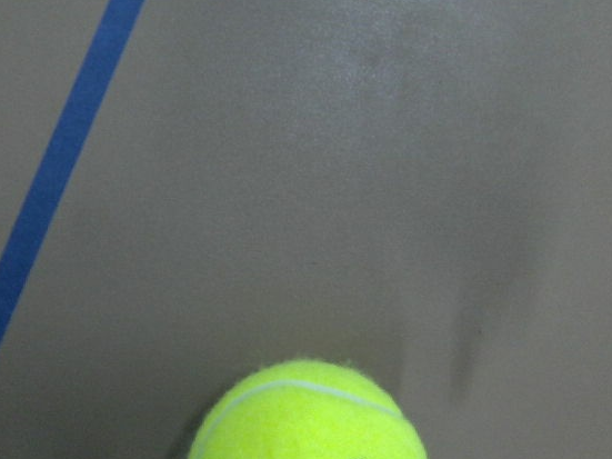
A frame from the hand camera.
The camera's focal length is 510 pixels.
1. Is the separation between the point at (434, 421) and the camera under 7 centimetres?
nope
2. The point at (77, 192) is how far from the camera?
16.6 centimetres
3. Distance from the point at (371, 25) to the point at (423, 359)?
11.8 centimetres
